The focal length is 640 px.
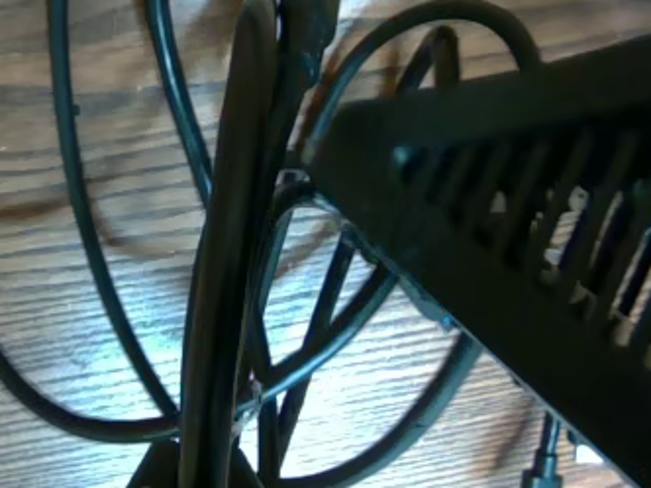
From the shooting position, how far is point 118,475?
0.183 metres

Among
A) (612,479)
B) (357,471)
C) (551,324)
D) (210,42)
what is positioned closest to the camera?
(551,324)

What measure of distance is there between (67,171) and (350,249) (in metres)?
0.075

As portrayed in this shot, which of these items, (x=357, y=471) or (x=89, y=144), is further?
(x=357, y=471)

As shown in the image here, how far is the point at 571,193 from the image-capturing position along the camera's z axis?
0.295 ft

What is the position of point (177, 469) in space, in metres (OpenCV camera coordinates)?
(-0.019, 0.029, 0.078)

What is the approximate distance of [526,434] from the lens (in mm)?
219

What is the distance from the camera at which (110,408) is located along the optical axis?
0.570 feet

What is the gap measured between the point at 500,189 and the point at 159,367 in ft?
0.370

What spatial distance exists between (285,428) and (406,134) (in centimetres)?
11.1

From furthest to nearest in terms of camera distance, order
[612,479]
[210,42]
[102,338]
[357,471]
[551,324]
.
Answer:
[612,479], [357,471], [102,338], [210,42], [551,324]

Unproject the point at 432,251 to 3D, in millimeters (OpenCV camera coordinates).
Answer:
(15, 1, 98)

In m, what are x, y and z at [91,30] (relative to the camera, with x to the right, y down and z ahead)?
(-0.052, -0.048, 0.135)

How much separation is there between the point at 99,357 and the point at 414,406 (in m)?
0.097

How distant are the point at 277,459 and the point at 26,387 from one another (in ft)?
0.251

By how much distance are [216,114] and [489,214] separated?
7.9 centimetres

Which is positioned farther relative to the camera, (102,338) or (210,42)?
(102,338)

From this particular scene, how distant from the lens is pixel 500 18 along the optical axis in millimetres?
157

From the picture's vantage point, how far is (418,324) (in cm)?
19.1

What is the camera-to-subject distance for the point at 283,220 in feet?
0.526

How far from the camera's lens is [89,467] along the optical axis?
17.9cm

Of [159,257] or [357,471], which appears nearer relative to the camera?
[159,257]

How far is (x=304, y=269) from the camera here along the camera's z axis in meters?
0.174
